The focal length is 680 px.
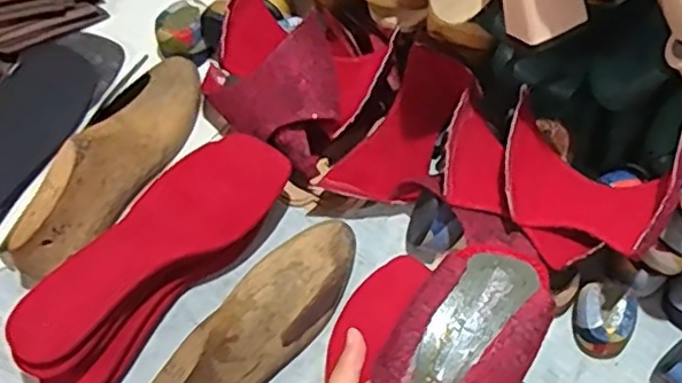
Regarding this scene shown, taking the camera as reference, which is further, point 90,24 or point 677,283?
point 90,24

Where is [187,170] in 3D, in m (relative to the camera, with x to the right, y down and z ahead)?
(-0.126, -0.015, 0.606)

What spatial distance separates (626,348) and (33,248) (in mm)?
506

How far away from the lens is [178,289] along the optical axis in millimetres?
598

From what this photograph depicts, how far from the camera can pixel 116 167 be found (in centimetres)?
62.0

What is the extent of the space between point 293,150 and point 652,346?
1.185 ft

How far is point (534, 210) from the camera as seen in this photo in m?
0.541

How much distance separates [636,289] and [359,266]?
0.242m

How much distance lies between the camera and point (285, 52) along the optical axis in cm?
61.5

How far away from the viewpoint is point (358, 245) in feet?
2.015

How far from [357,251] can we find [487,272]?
0.578ft

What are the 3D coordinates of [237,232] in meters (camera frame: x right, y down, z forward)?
(-0.083, 0.037, 0.583)

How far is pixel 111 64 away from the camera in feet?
2.390

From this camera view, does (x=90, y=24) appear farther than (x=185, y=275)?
Yes

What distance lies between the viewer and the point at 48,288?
54.7cm

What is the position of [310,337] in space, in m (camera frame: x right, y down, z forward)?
(-0.023, 0.126, 0.573)

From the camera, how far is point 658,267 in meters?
0.527

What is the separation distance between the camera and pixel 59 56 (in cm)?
74.1

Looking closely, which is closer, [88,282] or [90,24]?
[88,282]

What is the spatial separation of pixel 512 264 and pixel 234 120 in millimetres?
308

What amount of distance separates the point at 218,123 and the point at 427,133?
0.695 feet
